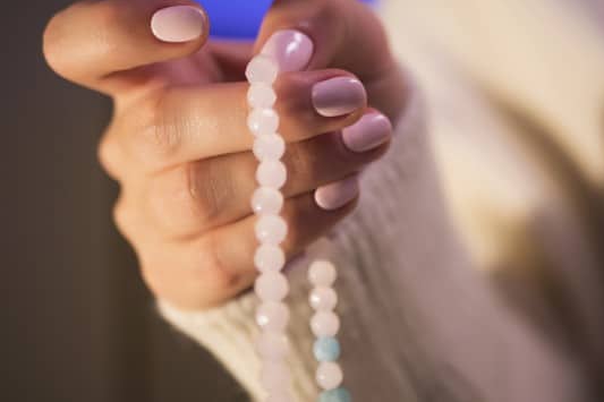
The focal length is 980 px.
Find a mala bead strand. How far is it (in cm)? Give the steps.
Position in the image: (277, 257)
Edges: (253, 60), (321, 400)
Apparent size = sqrt((321 - 253)^2 + (400 - 60)^2) = 347 px
Real size ≈ 8.6 cm
Distance = focal length * real size / apparent size = 980 * 8.6 / 347 = 24.3 cm
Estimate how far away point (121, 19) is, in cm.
24.3
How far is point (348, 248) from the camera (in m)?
0.297
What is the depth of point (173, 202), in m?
0.263
